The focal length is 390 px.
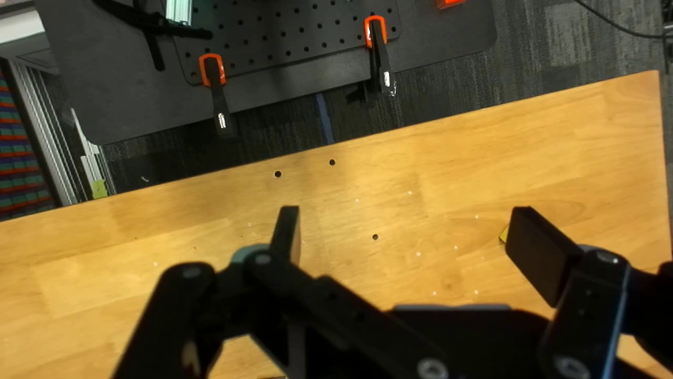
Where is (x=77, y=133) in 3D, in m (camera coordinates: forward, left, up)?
(1.159, 0.784, 0.171)

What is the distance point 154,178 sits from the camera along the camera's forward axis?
4.194 ft

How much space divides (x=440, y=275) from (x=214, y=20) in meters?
0.511

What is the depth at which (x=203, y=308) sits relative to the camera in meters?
0.095

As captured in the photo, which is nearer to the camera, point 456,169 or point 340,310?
point 340,310

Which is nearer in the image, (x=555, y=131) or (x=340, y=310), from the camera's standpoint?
(x=340, y=310)

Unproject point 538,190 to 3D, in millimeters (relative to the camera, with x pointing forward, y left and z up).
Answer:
(646, -335, 1)

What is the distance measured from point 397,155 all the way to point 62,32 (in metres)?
0.485

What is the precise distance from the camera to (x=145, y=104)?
0.525 m

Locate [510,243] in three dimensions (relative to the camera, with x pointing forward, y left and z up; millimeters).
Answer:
(160, -71, -22)

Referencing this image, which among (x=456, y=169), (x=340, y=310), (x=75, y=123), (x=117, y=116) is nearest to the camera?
(x=340, y=310)

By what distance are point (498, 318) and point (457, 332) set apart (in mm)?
13

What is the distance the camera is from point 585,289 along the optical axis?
0.306 ft

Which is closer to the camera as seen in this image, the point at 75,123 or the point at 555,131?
the point at 555,131

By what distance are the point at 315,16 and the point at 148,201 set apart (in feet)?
1.161

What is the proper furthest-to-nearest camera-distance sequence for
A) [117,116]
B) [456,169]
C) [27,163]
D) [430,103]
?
[430,103] → [27,163] → [456,169] → [117,116]

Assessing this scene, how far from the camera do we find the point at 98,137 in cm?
52.1

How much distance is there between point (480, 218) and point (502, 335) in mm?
584

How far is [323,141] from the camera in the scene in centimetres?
135.2

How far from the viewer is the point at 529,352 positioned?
0.267 feet

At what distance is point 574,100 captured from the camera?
0.637m

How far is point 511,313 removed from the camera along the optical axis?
95mm

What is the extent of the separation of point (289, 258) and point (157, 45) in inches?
19.67
